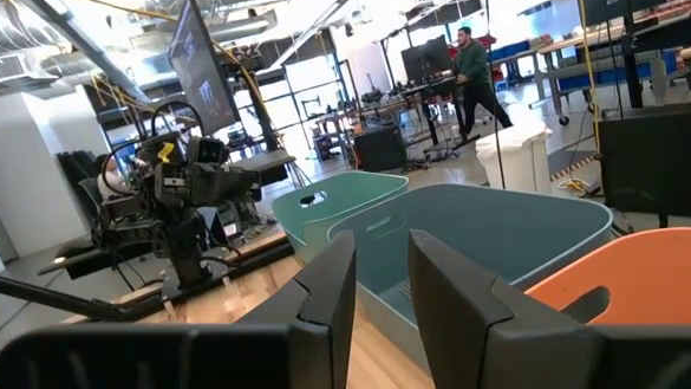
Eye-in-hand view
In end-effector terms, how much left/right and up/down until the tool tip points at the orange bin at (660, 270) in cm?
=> Just 20.3 cm right and 9.4 cm down.
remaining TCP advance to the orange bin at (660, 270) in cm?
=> I'd say 12.5 cm.
